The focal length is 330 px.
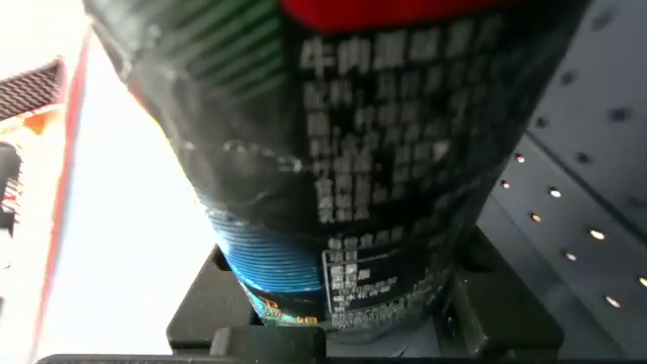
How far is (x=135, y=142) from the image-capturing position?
29.3cm

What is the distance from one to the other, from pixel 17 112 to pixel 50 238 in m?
0.44

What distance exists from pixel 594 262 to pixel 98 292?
0.27 metres

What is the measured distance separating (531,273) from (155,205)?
0.25m

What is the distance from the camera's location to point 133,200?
0.828 feet

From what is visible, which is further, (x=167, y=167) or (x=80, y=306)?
(x=167, y=167)

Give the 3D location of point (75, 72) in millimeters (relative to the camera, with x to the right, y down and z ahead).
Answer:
(-279, -126, 369)

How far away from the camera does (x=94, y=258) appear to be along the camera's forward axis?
8.85 inches

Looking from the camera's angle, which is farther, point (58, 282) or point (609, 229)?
point (58, 282)

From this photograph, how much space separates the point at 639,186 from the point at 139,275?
259 millimetres

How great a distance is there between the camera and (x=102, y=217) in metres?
0.24

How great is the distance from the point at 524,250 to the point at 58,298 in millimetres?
288

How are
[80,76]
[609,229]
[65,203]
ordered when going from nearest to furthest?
[609,229] → [65,203] → [80,76]

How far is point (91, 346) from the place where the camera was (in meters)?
0.19

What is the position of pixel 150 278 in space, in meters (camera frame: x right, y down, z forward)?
(-0.111, 0.062, 0.212)

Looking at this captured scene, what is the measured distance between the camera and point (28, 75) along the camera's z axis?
0.49 metres

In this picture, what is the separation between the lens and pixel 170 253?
8.73 inches

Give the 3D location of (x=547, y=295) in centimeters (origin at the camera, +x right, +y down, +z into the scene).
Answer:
(11.7, 5.8, 16.8)

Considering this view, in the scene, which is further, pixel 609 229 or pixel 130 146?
pixel 130 146

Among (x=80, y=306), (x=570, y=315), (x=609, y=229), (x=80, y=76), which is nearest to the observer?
(x=609, y=229)

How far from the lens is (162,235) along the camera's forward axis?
0.757 ft

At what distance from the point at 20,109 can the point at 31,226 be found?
0.41m

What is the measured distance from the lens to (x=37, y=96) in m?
0.52
